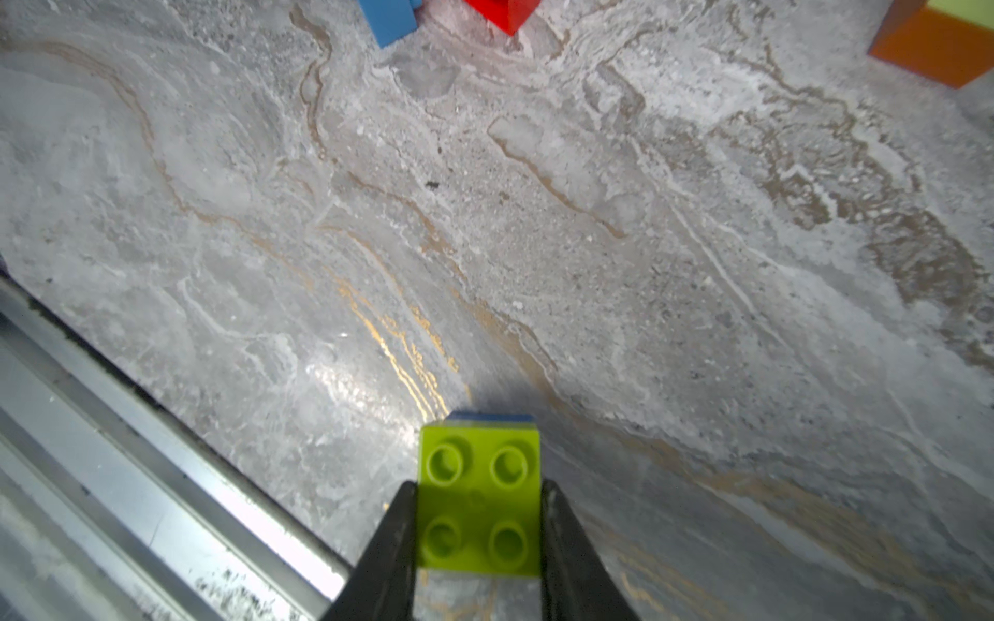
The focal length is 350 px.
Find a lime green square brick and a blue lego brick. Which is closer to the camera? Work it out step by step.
Lime green square brick: at (478, 471), depth ~ 8.8 cm
Blue lego brick: at (391, 20), depth ~ 14.4 cm
Depths: 8.8 < 14.4
Closer to the camera: lime green square brick
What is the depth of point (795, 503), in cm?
11.5
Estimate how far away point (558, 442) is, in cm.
12.6
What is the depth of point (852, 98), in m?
0.128
